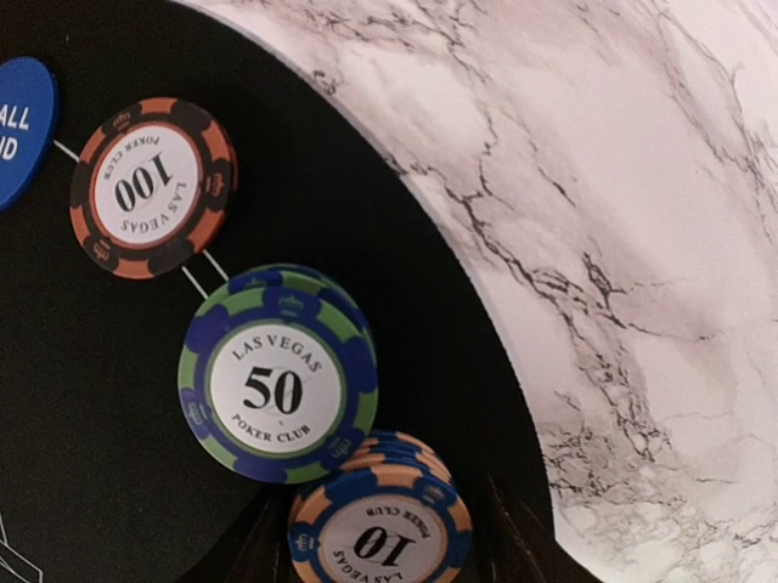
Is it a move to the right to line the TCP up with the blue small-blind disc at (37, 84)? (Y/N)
N
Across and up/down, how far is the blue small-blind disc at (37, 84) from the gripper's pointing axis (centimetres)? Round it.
10 cm left and 10 cm up
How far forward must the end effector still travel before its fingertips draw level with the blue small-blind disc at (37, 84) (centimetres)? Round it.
approx. 4 cm
